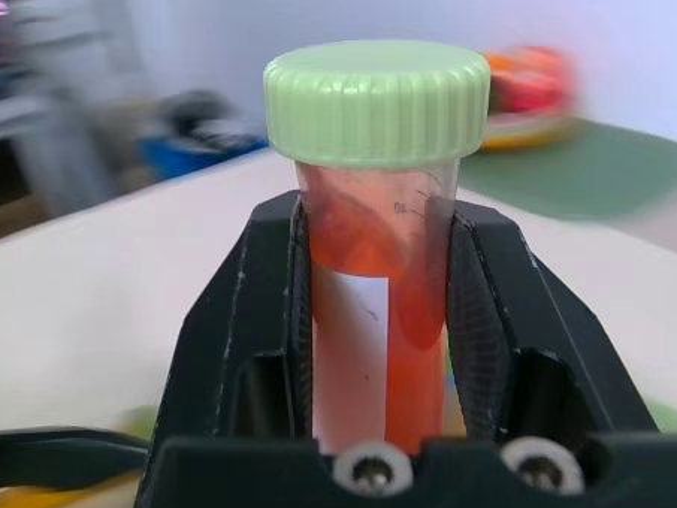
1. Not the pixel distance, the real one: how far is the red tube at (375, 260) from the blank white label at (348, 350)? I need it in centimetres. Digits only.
1.7
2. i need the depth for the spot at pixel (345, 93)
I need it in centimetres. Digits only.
7.3
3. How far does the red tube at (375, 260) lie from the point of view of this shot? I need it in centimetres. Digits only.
8.7
